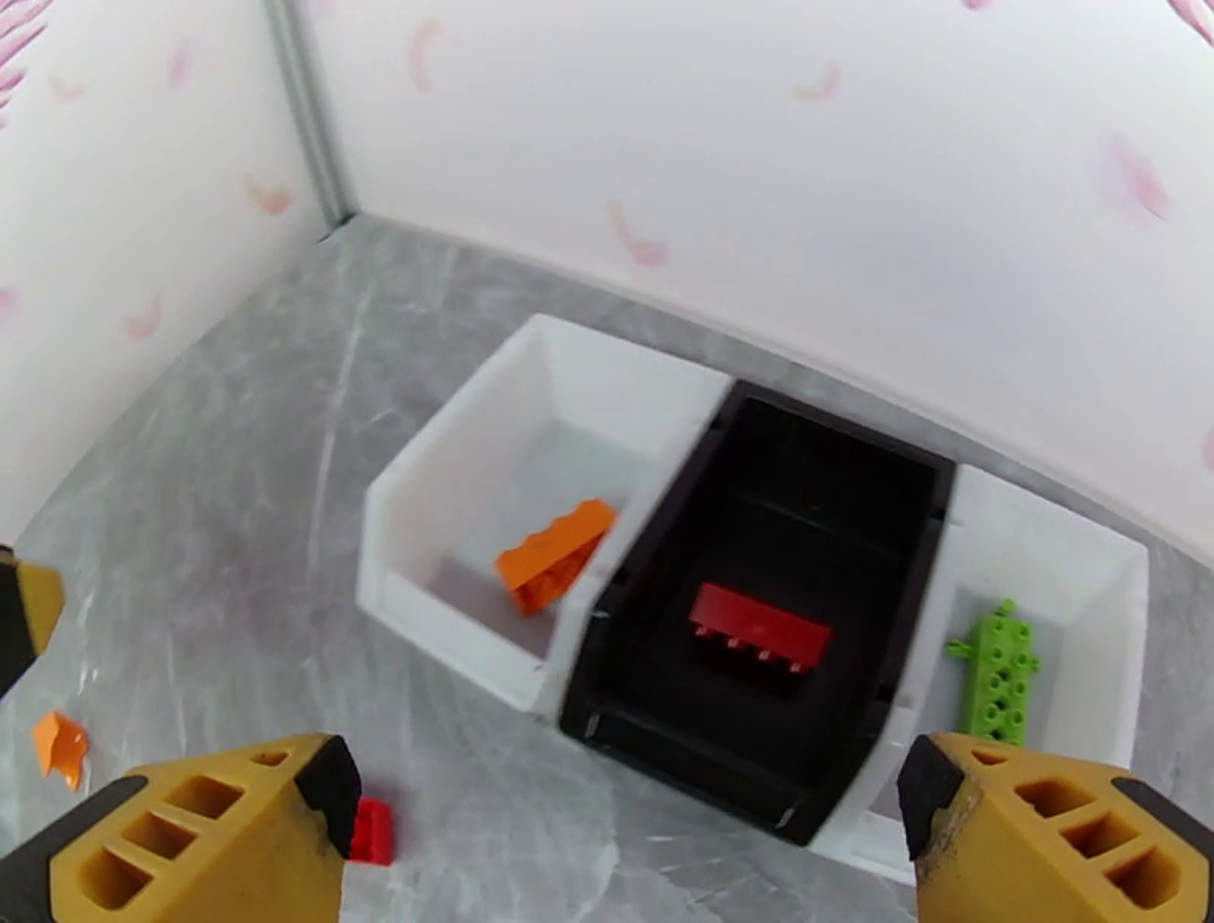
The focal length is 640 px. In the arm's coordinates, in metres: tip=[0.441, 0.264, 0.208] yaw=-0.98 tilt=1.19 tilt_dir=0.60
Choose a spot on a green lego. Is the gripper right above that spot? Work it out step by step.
Green lego: at (1000, 655)
Where the gripper would land: (643, 867)
Error right in the picture ≈ 0.182 m
Error up in the picture ≈ 0.077 m
Picture right, in the arm's axes = (cos(yaw), sin(yaw)) = (cos(-0.98), sin(-0.98)) = (0.557, -0.830)
Picture up, in the arm's axes = (-sin(yaw), cos(yaw)) = (0.830, 0.557)
Move = error right × picture right + error up × picture up = 0.182 × (0.557, -0.830) + 0.077 × (0.830, 0.557) = (0.165, -0.108) m
Goal = tip + move = (0.441, 0.264) + (0.165, -0.108) = (0.606, 0.156) m
Distance to move = √(0.165² + (-0.108)²) = 0.197 m
Lined up (within 0.02 m)? 0.197 ≥ 0.02, so no
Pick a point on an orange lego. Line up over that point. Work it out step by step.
Orange lego: at (540, 568)
Where the gripper would land: (643, 867)
Error right in the picture ≈ -0.045 m
Error up in the picture ≈ 0.139 m
Picture right, in the arm's axes = (cos(yaw), sin(yaw)) = (cos(-0.98), sin(-0.98)) = (0.557, -0.830)
Picture up, in the arm's axes = (-sin(yaw), cos(yaw)) = (0.830, 0.557)
Move = error right × picture right + error up × picture up = -0.045 × (0.557, -0.830) + 0.139 × (0.830, 0.557) = (0.090, 0.115) m
Goal = tip + move = (0.441, 0.264) + (0.090, 0.115) = (0.531, 0.379) m
Distance to move = √(0.090² + 0.115²) = 0.146 m
Already lined up (within 0.02 m)? 0.146 ≥ 0.02, so no
